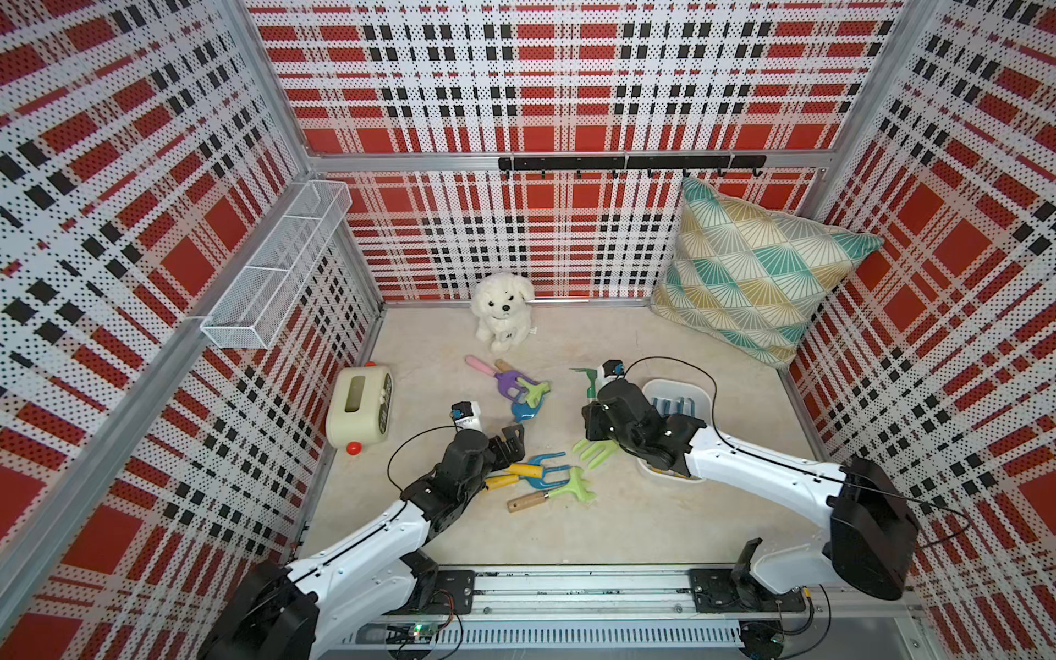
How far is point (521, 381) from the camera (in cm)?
103.2
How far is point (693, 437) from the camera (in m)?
0.573
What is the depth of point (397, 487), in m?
0.620
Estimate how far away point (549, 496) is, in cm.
84.9
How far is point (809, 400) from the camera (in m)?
1.044
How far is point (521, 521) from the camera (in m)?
0.834
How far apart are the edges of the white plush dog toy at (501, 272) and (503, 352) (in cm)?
22.4
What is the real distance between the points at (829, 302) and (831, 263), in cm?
16.4
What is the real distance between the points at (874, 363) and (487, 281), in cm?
86.4
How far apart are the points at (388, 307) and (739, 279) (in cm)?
99.9
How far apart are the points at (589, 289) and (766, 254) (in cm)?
53.1
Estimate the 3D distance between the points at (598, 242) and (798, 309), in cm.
52.8
